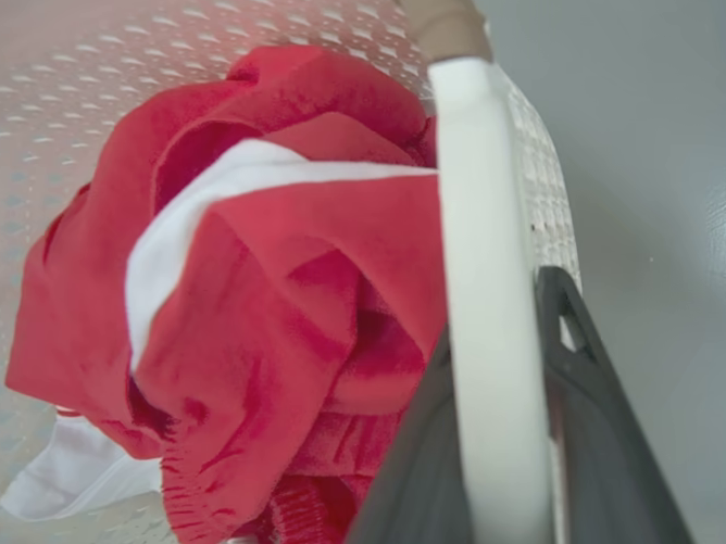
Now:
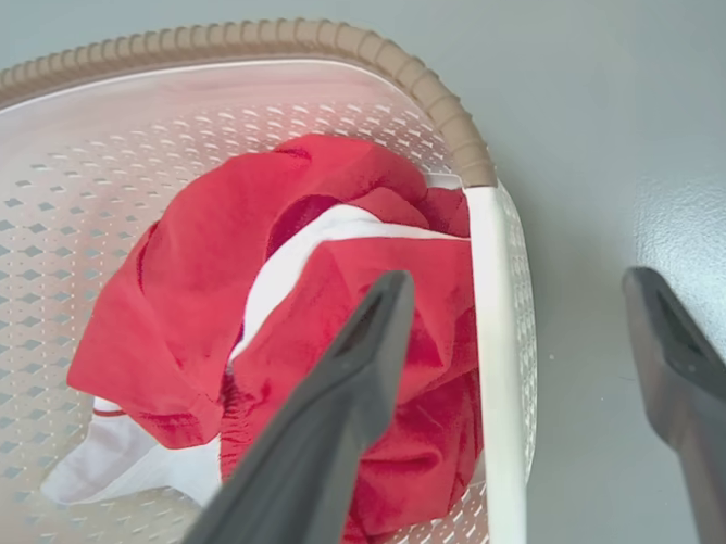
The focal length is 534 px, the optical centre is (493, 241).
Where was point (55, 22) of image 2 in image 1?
hidden
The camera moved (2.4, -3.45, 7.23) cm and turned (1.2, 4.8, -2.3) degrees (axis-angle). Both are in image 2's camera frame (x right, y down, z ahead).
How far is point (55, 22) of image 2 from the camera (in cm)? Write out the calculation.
In image 1: hidden, so can't triangulate
Depth by eye ≈ 40.3 cm
